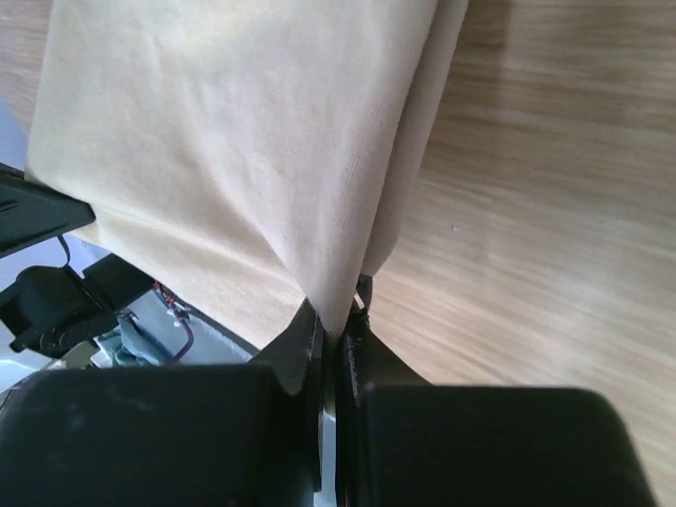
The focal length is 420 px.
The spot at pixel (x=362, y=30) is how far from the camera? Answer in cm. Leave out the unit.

12.1

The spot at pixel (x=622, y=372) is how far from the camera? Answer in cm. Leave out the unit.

16.3

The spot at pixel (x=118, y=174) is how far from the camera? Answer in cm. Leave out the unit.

21.2

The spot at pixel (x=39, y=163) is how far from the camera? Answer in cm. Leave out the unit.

23.1

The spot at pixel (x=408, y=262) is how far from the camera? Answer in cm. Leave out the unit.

20.8

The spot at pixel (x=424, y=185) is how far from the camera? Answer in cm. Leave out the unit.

17.4

